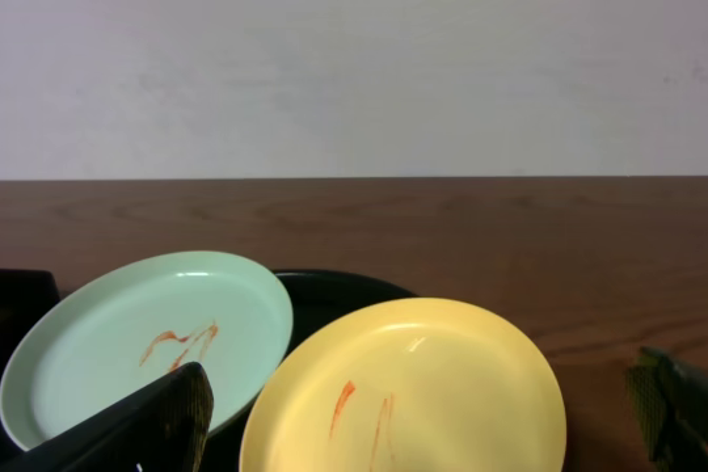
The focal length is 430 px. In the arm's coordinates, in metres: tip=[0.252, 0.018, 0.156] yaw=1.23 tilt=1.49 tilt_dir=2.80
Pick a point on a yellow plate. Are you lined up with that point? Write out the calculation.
Yellow plate: pixel (416, 388)
Going straight down, the gripper lands: below the picture
Error right in the picture ≈ 0.000 m
Error up in the picture ≈ 0.124 m
Picture right, in the arm's axes = (cos(yaw), sin(yaw)) = (cos(1.23), sin(1.23)) = (0.334, 0.942)
Picture up, in the arm's axes = (-sin(yaw), cos(yaw)) = (-0.942, 0.334)
Move = error right × picture right + error up × picture up = 0.000 × (0.334, 0.942) + 0.124 × (-0.942, 0.334) = (-0.117, 0.041) m
New position = tip + move = (0.252, 0.018) + (-0.117, 0.041) = (0.135, 0.059) m
Length of the move = √((-0.117)² + 0.041²) = 0.124 m
Lined up (within 0.02 m)? 0.124 ≥ 0.02, so no
